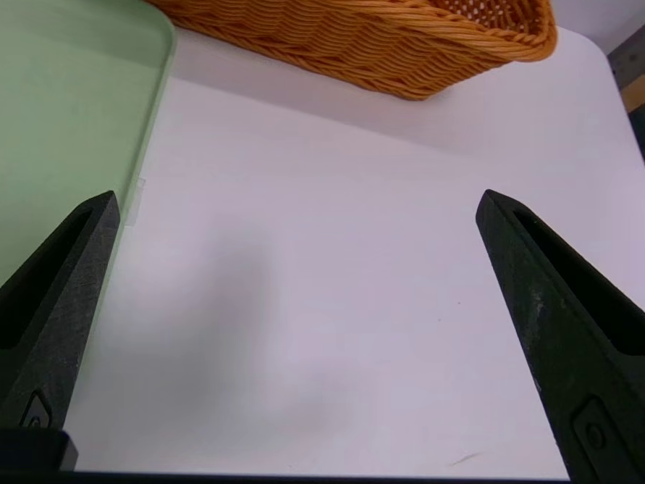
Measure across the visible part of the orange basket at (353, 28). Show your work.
Actual span ≈ 23.6 cm
Edge pixels: (193, 31), (557, 31)
Apparent span = 557 − 193 = 364 px
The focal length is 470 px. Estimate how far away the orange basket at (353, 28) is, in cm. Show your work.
Distance = focal length × actual span ÷ apparent span = 470 × 23.6 ÷ 364 = 30.5 cm
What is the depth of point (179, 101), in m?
0.300
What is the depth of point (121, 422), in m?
0.209
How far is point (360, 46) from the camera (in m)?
0.303
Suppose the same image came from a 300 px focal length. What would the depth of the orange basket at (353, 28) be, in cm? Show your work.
Distance = focal length × actual span ÷ apparent span = 300 × 23.6 ÷ 364 = 19.5 cm
